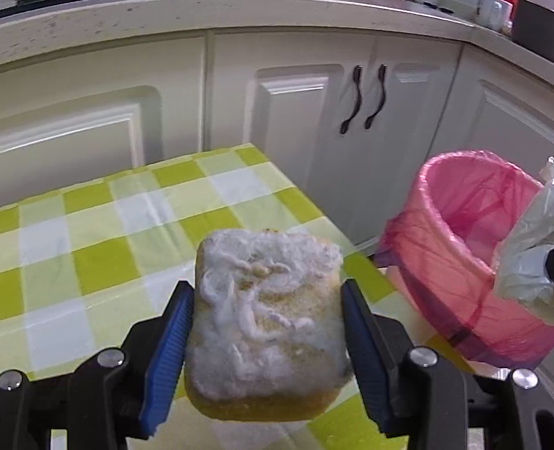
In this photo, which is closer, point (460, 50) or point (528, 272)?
point (528, 272)

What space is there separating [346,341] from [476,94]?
78.5 centimetres

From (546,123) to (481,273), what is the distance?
553 mm

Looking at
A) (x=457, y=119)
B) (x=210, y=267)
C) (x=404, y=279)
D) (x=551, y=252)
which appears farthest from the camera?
(x=457, y=119)

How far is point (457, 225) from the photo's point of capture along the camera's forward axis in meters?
0.461

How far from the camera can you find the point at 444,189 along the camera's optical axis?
416 mm

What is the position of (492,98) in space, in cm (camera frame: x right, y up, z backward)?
(47.7, 26.8, -64.9)

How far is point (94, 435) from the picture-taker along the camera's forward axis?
0.170ft

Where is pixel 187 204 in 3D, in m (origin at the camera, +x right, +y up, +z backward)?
(-0.096, 0.022, -0.376)

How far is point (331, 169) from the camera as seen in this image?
0.677m

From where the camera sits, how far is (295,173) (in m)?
0.627

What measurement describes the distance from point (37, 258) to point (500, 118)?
846 millimetres

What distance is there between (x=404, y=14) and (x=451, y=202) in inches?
12.19

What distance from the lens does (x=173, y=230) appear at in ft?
1.128

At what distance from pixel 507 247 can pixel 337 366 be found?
0.420 feet

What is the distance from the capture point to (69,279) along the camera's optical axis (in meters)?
0.280

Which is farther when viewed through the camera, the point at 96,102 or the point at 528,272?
the point at 96,102

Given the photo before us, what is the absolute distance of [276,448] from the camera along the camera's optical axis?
0.206 m

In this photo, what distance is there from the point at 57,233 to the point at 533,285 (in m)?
0.392

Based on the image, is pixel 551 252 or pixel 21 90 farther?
pixel 21 90

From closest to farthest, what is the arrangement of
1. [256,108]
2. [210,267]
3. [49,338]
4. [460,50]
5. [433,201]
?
1. [210,267]
2. [49,338]
3. [433,201]
4. [256,108]
5. [460,50]

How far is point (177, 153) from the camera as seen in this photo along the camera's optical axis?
46.4 cm

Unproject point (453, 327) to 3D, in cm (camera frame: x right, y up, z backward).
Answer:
(16.2, -9.6, -29.2)
